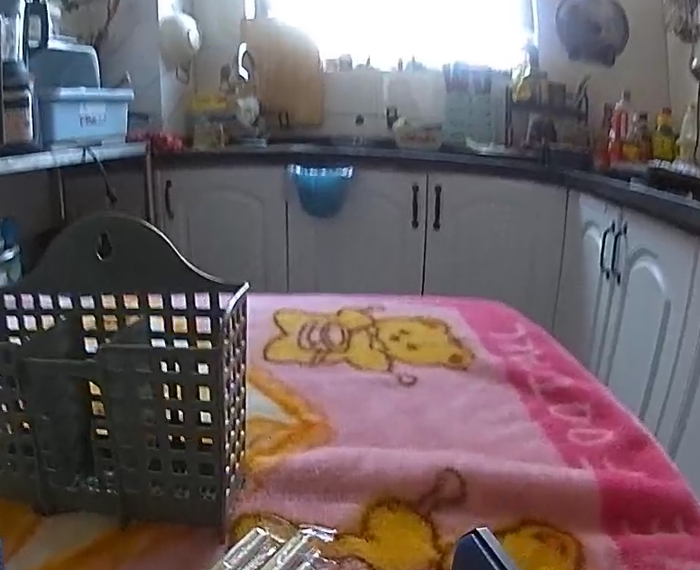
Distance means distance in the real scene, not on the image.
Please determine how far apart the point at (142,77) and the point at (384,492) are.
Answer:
1.96 m
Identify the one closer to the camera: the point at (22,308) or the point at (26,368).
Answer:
the point at (26,368)
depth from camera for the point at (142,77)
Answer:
1.88 m
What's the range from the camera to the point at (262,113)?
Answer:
2.07 m
